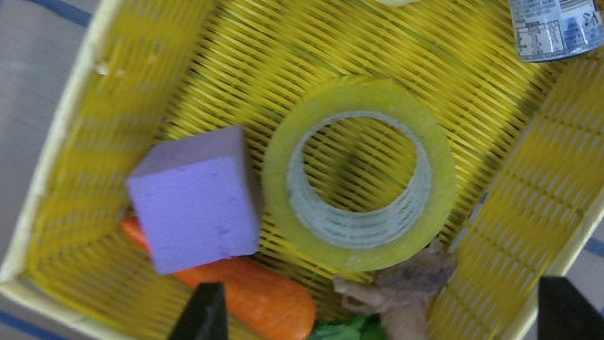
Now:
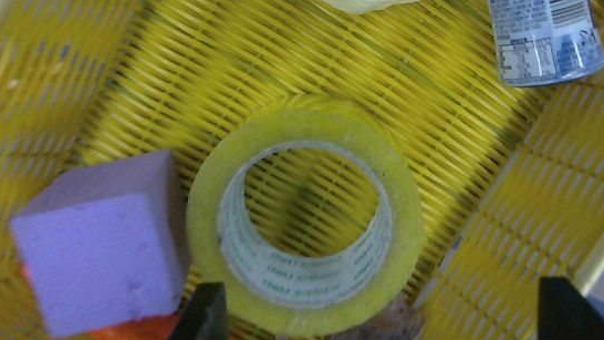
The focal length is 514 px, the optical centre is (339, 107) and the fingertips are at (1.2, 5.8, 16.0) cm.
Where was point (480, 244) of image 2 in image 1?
[504, 197]
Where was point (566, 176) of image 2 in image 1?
[576, 136]
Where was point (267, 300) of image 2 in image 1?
[328, 242]
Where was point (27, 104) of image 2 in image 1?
[128, 90]
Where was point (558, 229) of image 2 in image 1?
[569, 180]
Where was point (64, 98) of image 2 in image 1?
[155, 84]
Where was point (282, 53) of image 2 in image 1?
[332, 41]
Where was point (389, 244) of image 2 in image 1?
[428, 194]
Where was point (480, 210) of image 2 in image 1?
[504, 169]
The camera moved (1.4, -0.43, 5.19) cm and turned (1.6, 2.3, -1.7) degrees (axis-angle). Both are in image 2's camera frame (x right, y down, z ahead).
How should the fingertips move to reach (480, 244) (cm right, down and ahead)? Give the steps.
In image 1: (504, 197)
Lens distortion: small
Corrected for the turn = (504, 197) rotated by (-1.6, -2.3, 1.7) degrees = (479, 215)
Disparity in y = 215 − 244 = -29 px
Pixels from centre = 215 − 107 = 108 px
Depth = (focal length × move down − pixels from centre × move ahead) ÷ disparity = (514 × (-0.43) − 108 × 5.19) ÷ (-29) = (-221.02 − 560.52) ÷ (-29) = -781.54 ÷ (-29) = 26.9 cm
Right of the camera = (x − centre x) × depth ÷ focal length = (480 − 339) × 26.9 ÷ 514 = 7.4 cm
Down from the camera = (y − centre y) × depth ÷ focal length = (244 − 107) × 26.9 ÷ 514 = 7.2 cm
From the fingertips = (right, down, depth) − fingertips = (7.4, 7.2, 26.9) − (1.2, 5.8, 16.0) = (6.2, 1.4, 10.9) cm
Would closing now pinch that exact spot? no
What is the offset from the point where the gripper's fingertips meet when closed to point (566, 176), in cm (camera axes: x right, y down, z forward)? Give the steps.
In image 1: (576, 136)
Lens distortion: small
Corrected for the turn = (576, 136) rotated by (-1.6, -2.3, 1.7) degrees = (551, 156)
Disparity in y = 156 − 176 = -20 px
Pixels from centre = 156 − 107 = 49 px
Depth = (focal length × move down − pixels from centre × move ahead) ÷ disparity = (514 × (-0.43) − 49 × 5.19) ÷ (-20) = (-221.02 − 254.31) ÷ (-20) = -475.33 ÷ (-20) = 23.8 cm
Right of the camera = (x − centre x) × depth ÷ focal length = (566 − 339) × 23.8 ÷ 514 = 10.5 cm
Down from the camera = (y − centre y) × depth ÷ focal length = (176 − 107) × 23.8 ÷ 514 = 3.2 cm
From the fingertips = (right, down, depth) − fingertips = (10.5, 3.2, 23.8) − (1.2, 5.8, 16.0) = (9.3, -2.6, 7.8) cm
Would closing now pinch that exact spot? no
